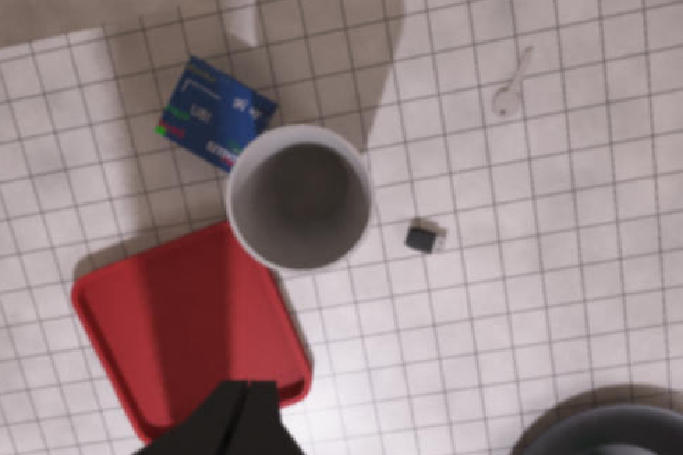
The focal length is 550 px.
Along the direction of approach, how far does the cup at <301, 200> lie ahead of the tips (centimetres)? 30.1 centimetres
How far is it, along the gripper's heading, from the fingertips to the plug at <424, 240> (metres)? 0.291 metres
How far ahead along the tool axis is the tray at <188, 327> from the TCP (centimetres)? 30.4 centimetres
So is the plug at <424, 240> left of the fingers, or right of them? right
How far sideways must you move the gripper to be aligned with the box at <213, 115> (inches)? left by 2.5 inches
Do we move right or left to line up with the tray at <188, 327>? left
